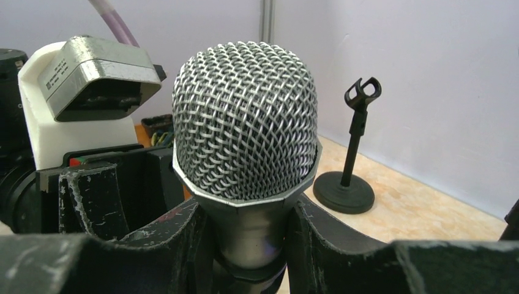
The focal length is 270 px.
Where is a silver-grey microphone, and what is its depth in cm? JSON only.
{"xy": [247, 145], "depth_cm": 7.3}
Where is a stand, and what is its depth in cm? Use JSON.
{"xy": [343, 191], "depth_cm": 48.3}
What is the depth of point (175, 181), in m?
0.166
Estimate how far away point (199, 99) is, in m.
0.075
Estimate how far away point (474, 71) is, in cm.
46.5
